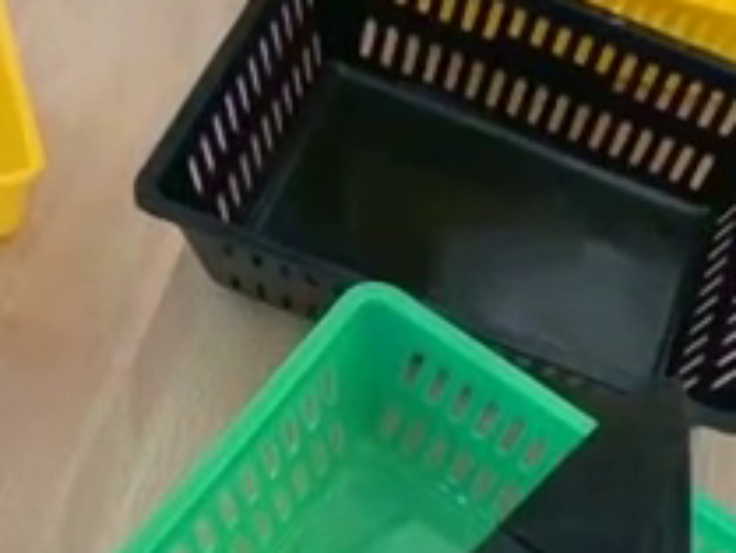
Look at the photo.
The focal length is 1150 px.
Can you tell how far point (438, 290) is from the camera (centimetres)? Approx. 33.6 cm.
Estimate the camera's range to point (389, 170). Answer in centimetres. Approx. 35.4 cm.
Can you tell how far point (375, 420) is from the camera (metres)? Approx. 0.300 m.
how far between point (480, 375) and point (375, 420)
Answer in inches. Approx. 1.7 in.
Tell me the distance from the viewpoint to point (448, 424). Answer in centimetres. Approx. 28.6 cm.
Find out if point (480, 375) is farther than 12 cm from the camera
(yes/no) Yes.
